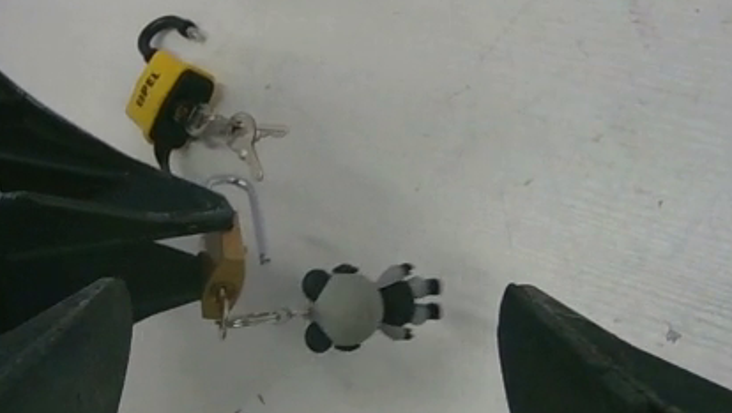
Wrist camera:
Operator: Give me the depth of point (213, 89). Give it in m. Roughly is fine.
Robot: It's 0.43 meters away.
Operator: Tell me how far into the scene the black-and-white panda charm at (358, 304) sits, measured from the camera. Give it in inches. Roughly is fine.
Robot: 11 inches or so.
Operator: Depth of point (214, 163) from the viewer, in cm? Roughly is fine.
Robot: It's 42 centimeters away.
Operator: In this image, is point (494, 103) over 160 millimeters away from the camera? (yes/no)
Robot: Yes.
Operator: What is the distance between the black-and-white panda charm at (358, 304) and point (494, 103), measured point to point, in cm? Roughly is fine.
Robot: I get 13 centimeters.
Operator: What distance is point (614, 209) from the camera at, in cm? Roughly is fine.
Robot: Around 32 centimeters.
